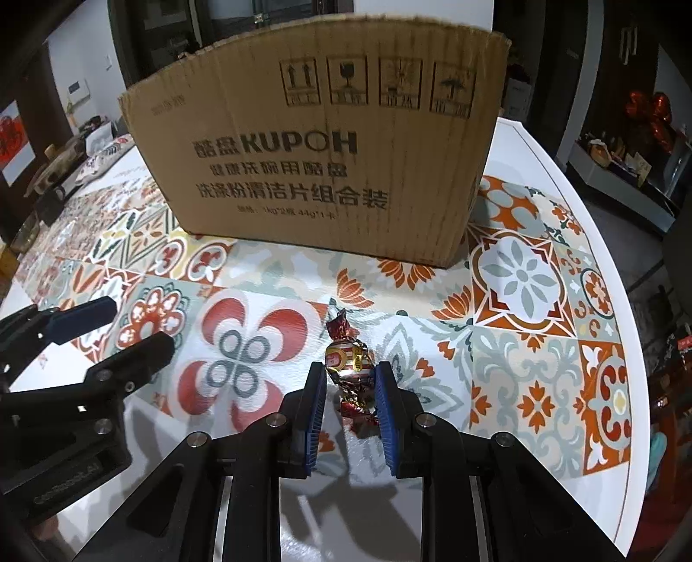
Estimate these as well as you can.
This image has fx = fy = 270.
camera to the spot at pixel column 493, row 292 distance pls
6.5 inches.
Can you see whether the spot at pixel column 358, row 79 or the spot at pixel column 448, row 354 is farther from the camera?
The spot at pixel column 448, row 354.
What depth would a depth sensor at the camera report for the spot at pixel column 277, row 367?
5.7 inches.
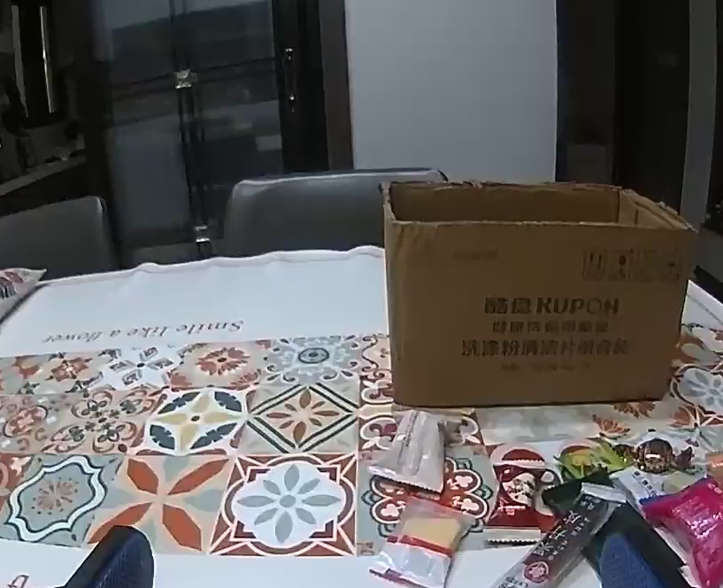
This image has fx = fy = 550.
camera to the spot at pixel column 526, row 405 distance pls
16.2 inches.
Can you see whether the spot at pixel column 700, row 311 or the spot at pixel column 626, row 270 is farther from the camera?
The spot at pixel column 700, row 311.
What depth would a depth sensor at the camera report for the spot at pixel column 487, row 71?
55.6 inches.
